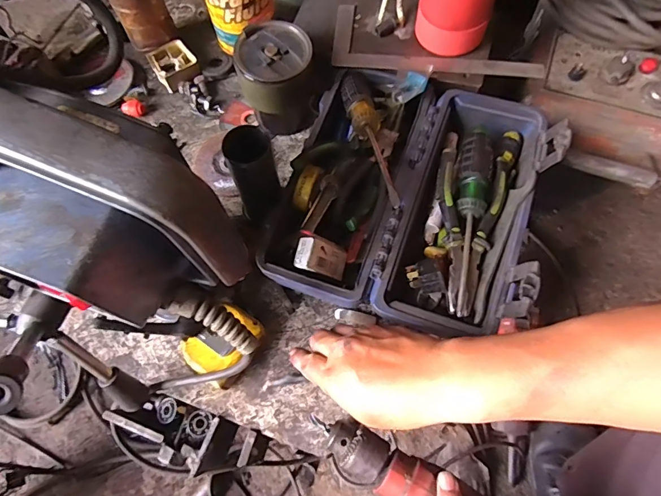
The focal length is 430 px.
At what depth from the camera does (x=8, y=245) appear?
220 mm

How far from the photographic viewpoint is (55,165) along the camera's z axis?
18.6 cm

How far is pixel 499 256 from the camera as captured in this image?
41.7 cm

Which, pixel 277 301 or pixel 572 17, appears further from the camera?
pixel 572 17

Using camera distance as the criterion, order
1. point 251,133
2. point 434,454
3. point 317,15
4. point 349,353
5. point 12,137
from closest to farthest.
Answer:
point 12,137, point 349,353, point 251,133, point 317,15, point 434,454

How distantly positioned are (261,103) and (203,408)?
34.7 cm

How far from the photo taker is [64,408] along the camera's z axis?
2.415 ft

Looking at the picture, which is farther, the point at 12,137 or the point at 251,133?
the point at 251,133

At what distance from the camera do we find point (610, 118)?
0.544m

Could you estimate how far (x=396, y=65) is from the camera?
0.484m

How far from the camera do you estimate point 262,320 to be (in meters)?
0.468

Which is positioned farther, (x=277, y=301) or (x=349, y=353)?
(x=277, y=301)

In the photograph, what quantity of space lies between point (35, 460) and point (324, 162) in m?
0.696

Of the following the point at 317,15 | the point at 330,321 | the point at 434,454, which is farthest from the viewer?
the point at 434,454

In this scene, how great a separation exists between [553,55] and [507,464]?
0.603 m

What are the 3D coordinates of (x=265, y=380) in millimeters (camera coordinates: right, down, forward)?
(-68, 139, 448)

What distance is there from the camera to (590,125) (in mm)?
551

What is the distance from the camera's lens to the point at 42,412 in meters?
0.732

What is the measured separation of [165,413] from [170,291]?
197 mm

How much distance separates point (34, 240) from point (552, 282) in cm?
76.6

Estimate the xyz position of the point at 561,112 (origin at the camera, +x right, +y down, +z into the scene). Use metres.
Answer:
(0.301, -0.177, 0.558)

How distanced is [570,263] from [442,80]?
47.8 centimetres

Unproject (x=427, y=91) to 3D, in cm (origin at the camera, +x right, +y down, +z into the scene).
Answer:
(11.1, -17.8, 48.8)
